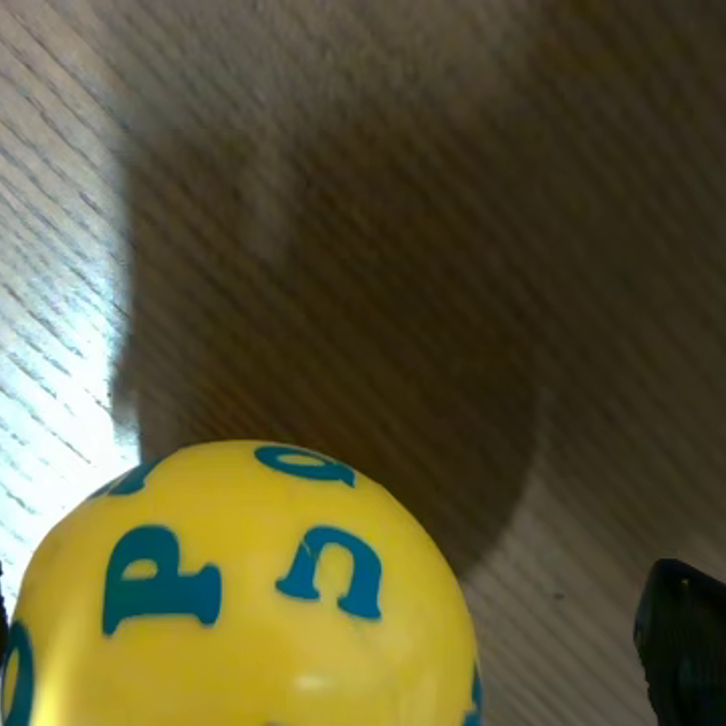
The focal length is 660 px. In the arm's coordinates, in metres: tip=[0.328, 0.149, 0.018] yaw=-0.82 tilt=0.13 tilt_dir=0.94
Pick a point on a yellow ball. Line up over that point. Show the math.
Yellow ball: pixel (240, 597)
Going straight down, the gripper lands at: (313, 491)
Gap right in the image ≈ -0.006 m
Gap up in the image ≈ 0.015 m (as if seen from straight overhead; perspective puts the point's pixel below the landing spot)
Image right, in the arm's axes = (cos(yaw), sin(yaw)) = (cos(-0.82), sin(-0.82)) = (0.682, -0.731)
Image up, in the arm's axes = (-sin(yaw), cos(yaw)) = (0.731, 0.682)
Move = gap right × image right + gap up × image up = -0.006 × (0.682, -0.731) + 0.015 × (0.731, 0.682) = (0.007, 0.015) m
Target = tip + move = (0.328, 0.149) + (0.007, 0.015) = (0.335, 0.164) m
Length of the move = √(0.007² + 0.015²) = 0.017 m
Lined up to begin with (within 0.02 m)? 0.017 < 0.02, so yes
